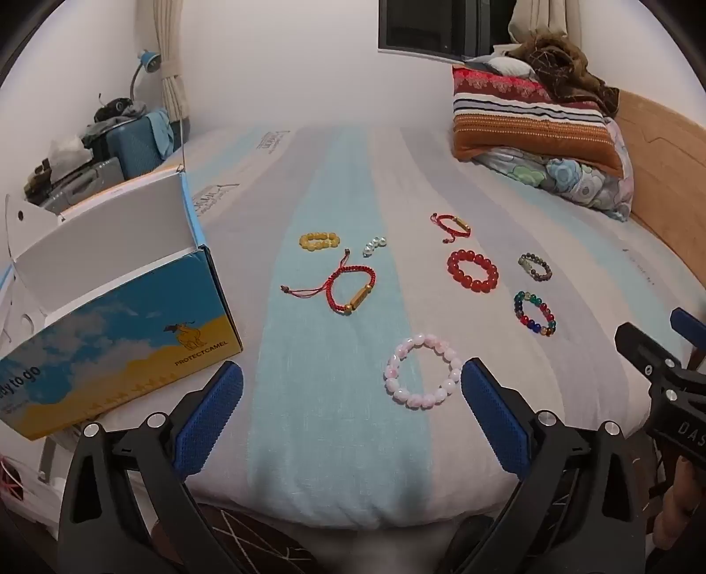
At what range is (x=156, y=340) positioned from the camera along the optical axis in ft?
0.55

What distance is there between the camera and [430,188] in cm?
58.4

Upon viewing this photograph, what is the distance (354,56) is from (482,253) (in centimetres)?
114.6

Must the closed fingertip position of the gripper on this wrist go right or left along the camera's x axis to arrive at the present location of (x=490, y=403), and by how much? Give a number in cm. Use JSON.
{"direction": "right", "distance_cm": 4.9}

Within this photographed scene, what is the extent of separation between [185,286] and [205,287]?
0.052 feet

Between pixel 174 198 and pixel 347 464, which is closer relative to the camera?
pixel 347 464

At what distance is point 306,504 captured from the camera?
15.0 cm

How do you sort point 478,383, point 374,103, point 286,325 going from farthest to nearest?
point 374,103 > point 286,325 > point 478,383

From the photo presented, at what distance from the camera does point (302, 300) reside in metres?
0.28

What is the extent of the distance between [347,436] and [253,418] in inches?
2.99

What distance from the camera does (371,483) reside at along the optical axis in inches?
6.27

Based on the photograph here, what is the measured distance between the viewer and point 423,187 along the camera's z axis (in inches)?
23.18

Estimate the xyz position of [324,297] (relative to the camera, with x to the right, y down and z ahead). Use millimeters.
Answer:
(-29, 8, 287)

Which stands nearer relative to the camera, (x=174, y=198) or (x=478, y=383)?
(x=478, y=383)

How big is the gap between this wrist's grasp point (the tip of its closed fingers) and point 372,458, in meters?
0.10

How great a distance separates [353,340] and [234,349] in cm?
11.1

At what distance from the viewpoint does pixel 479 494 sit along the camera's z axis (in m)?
0.15

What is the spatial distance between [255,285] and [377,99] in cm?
116.1

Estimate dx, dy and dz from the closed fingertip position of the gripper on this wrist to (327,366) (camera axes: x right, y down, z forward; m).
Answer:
(-0.020, 0.031, 0.097)

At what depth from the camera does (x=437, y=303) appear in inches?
11.20

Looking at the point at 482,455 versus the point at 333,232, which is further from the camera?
the point at 333,232

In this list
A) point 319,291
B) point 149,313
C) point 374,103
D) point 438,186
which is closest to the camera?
point 149,313

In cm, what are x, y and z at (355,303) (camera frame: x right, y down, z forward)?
(0.5, 1.4, 27.5)

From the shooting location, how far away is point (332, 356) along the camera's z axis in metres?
0.23

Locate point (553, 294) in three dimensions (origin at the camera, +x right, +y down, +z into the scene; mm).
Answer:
(282, 6, 302)

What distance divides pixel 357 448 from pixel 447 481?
2.92 inches

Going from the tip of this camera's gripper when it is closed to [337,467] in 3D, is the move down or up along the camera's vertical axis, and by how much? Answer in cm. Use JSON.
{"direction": "down", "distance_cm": 9.4}
